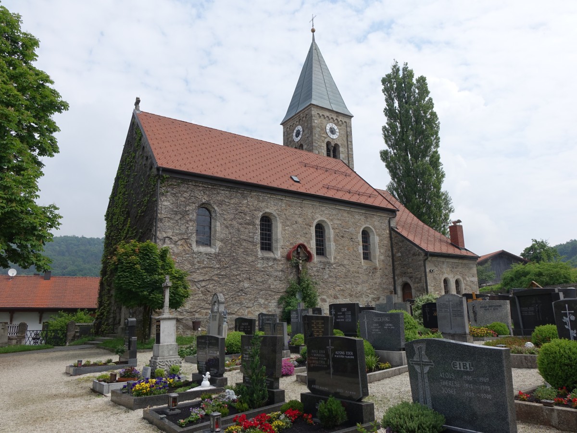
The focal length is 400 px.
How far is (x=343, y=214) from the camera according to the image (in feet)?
73.3

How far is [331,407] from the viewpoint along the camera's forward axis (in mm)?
5602

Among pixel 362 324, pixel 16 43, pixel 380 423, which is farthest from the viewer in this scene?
pixel 16 43

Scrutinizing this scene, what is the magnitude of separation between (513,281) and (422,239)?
956 cm

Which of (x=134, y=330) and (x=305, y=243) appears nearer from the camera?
(x=134, y=330)

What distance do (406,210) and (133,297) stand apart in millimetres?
19711

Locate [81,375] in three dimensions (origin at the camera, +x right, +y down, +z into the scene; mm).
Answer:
(-5456, 4176, 10633)

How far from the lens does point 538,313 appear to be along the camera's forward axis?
1269 cm

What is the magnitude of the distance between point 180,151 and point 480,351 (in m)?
16.4

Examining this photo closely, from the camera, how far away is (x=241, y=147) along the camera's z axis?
22281mm

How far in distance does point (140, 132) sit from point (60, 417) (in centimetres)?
1512

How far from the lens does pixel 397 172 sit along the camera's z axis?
31.0 m

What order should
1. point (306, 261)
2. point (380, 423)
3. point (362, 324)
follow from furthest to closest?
1. point (306, 261)
2. point (362, 324)
3. point (380, 423)

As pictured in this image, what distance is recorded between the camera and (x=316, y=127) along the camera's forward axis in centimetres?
3284

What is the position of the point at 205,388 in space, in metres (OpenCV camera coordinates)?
(-1.64, 3.39, 7.92)

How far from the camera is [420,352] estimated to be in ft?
17.3

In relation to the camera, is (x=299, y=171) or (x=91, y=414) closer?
(x=91, y=414)

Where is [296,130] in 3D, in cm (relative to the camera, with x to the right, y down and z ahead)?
(73, -742, 3488)

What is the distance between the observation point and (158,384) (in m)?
7.94

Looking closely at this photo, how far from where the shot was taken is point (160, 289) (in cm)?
1398

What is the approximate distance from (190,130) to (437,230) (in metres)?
18.9

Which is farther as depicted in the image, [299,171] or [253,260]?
[299,171]

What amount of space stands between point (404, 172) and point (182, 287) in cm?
2111
